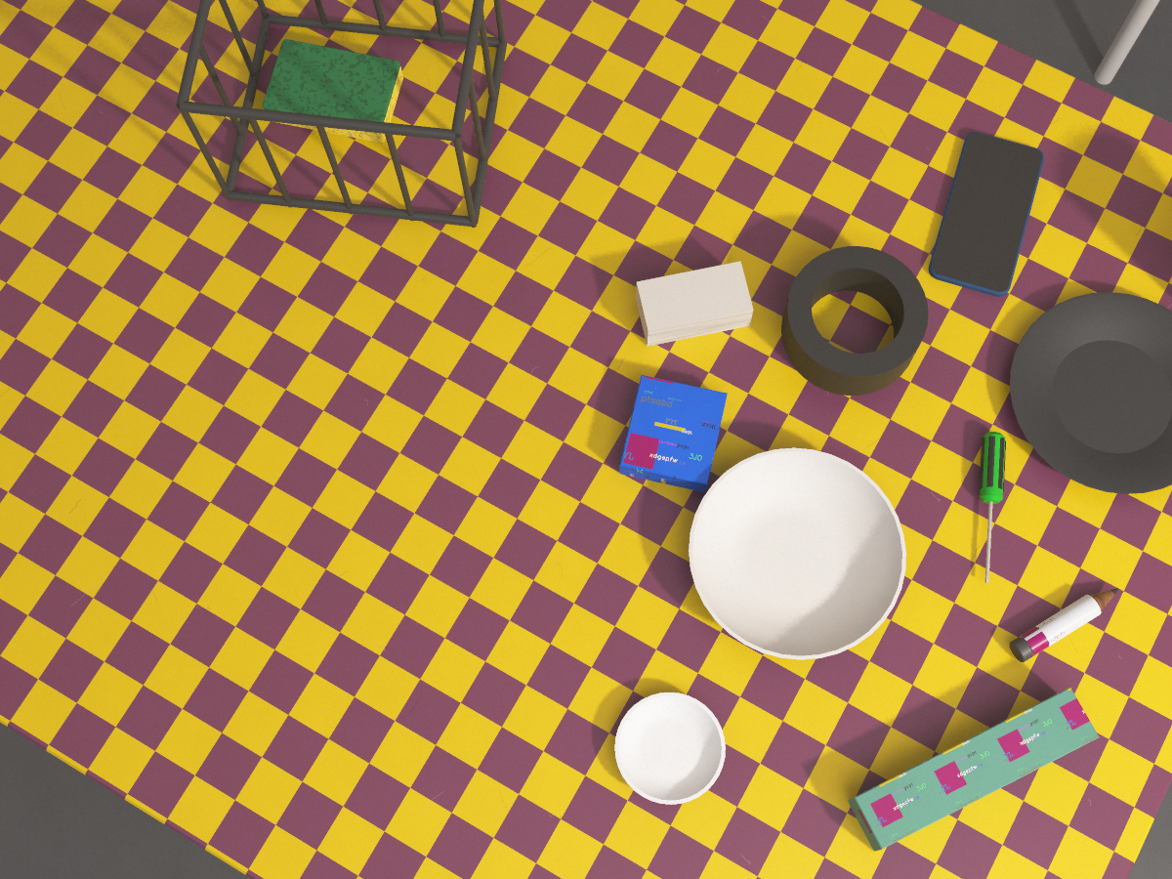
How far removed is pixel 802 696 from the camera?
3.952 feet

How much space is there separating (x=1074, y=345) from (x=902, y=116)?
25.6cm

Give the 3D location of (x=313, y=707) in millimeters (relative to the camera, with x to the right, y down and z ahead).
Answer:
(-216, 213, 1208)

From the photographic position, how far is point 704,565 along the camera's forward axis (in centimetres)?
121.6

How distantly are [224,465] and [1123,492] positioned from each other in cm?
73.9

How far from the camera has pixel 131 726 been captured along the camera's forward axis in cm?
120.6

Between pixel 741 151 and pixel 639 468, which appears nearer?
pixel 639 468

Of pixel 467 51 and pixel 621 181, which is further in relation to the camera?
pixel 621 181

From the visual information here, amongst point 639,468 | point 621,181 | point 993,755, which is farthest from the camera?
point 621,181

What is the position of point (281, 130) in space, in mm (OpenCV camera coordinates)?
(-273, -277, 1363)

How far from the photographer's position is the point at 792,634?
3.961 ft

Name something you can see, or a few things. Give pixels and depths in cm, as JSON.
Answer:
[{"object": "box", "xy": [972, 770], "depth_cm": 115.1}, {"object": "marker", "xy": [1060, 625], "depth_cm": 120.0}]

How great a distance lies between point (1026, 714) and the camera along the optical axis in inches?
45.77

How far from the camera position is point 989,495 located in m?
1.23

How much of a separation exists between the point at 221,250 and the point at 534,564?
39.5cm

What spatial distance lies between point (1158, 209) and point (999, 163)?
0.14 m

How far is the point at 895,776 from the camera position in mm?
1150

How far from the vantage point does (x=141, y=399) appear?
128.8 cm
